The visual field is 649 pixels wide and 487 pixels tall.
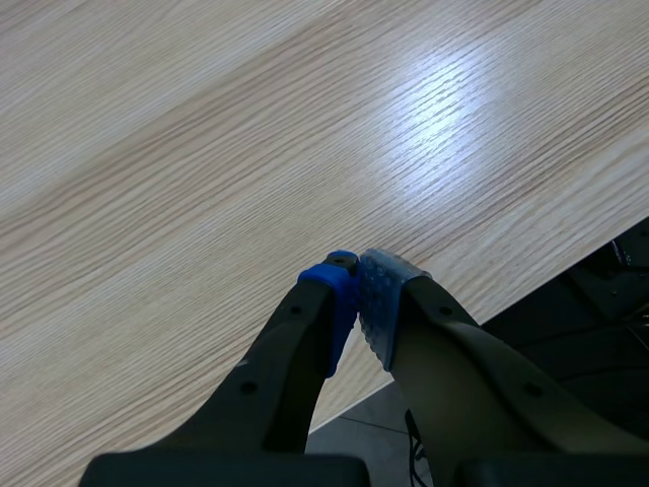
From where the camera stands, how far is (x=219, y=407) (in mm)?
63

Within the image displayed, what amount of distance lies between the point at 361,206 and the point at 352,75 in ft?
0.26

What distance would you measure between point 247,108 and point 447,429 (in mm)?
201

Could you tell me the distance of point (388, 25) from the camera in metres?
0.23

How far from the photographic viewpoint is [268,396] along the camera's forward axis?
0.212 ft

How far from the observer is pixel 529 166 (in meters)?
0.18

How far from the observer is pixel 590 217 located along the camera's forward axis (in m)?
0.17

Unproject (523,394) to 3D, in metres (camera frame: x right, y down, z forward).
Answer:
(0.031, 0.023, 0.063)

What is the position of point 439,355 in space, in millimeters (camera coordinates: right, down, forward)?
(23, 22, 83)

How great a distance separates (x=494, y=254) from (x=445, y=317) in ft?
0.34

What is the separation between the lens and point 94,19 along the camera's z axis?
279mm

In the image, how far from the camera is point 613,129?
183 millimetres

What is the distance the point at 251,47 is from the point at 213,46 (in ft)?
0.09

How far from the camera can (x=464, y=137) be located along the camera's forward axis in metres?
0.20

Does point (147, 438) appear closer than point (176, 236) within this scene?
Yes

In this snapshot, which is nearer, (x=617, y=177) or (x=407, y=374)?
(x=407, y=374)

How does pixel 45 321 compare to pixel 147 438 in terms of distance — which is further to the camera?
pixel 45 321

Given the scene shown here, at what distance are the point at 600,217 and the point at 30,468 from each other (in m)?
0.28

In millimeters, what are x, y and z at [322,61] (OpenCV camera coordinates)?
(-3, -109, 227)

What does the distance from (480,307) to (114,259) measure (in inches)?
7.34

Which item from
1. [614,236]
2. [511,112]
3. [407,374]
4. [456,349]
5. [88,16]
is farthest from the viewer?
[88,16]

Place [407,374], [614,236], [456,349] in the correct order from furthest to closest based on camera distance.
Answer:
[614,236] → [407,374] → [456,349]

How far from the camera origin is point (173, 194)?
21.9 centimetres
